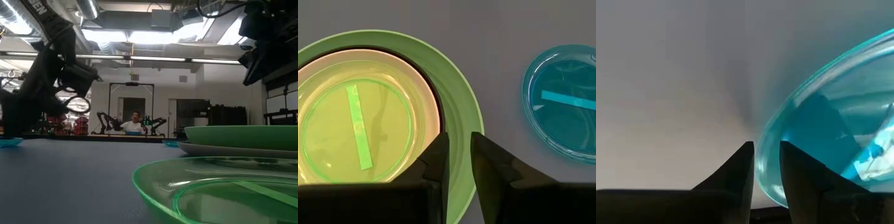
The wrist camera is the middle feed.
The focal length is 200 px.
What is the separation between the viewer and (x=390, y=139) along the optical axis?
0.232 m

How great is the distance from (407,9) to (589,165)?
345 millimetres

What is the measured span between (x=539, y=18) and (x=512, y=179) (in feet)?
1.122

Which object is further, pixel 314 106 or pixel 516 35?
pixel 516 35

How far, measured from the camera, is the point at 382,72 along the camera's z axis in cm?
25.0

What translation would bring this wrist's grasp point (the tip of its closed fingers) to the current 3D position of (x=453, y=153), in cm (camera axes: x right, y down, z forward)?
(0.1, 2.8, 11.5)

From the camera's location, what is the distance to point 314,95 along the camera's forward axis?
0.231m

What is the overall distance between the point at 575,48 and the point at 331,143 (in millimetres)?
354

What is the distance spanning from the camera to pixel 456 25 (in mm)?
315

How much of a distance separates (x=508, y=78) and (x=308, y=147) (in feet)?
0.883

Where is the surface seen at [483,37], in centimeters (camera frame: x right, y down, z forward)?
(5.7, -11.6, 31.0)

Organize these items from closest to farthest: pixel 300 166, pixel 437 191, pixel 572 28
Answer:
pixel 437 191 → pixel 300 166 → pixel 572 28

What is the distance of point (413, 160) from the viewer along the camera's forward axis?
0.222 m

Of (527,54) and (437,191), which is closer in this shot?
(437,191)

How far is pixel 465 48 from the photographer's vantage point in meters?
0.302

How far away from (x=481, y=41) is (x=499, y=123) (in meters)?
0.130

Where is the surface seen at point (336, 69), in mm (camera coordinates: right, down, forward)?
(-137, -53, 240)

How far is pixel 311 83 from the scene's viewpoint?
0.764 feet

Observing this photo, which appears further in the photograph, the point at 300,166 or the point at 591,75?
the point at 591,75

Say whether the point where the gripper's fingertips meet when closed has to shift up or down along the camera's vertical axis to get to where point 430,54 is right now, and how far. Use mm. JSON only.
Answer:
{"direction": "up", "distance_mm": 93}

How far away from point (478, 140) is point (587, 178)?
23.1cm

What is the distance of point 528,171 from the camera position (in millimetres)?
65

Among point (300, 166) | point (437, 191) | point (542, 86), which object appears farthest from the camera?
point (542, 86)

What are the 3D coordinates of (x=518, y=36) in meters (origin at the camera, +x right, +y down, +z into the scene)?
(0.112, -0.118, 0.313)

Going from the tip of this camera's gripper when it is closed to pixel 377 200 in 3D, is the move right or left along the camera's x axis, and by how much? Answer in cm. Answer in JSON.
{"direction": "left", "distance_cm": 1.8}

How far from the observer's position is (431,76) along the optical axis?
254 millimetres

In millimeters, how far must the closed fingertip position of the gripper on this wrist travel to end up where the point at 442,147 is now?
27
